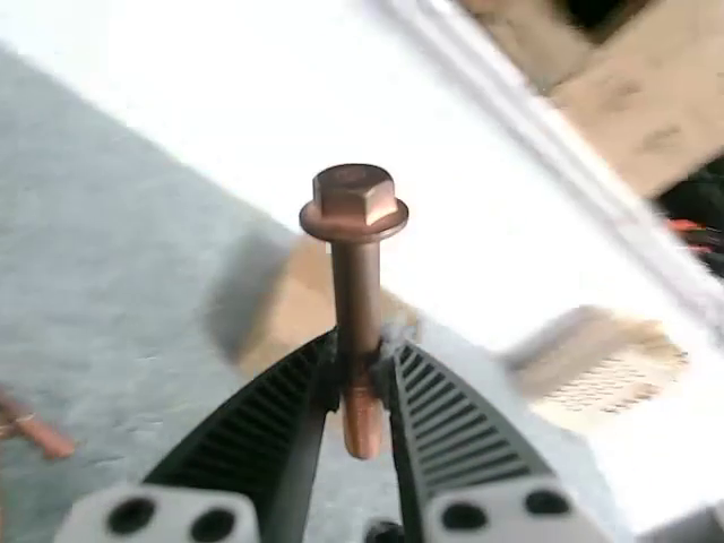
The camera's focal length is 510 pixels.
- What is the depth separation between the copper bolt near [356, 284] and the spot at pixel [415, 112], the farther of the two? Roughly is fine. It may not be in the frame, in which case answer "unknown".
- Approx. 0.40 m
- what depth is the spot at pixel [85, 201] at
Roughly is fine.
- Approx. 0.40 m
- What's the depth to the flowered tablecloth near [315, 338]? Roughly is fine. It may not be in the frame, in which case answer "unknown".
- unknown
